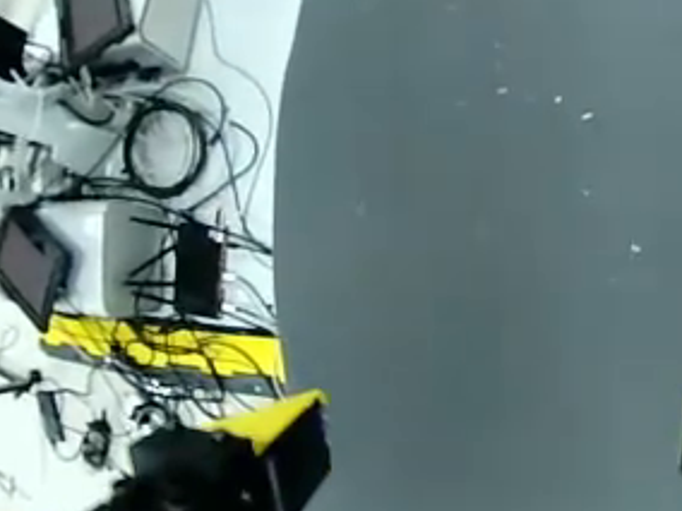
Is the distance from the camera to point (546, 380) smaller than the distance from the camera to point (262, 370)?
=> yes
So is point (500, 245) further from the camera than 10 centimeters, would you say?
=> yes
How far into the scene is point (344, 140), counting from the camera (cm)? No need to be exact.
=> 35 centimeters
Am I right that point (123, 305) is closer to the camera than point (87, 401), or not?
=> yes
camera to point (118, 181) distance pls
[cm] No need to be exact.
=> 114 centimeters
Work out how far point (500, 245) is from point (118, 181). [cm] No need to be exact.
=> 107 centimeters
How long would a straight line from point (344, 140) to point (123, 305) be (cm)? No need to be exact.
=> 81 centimeters
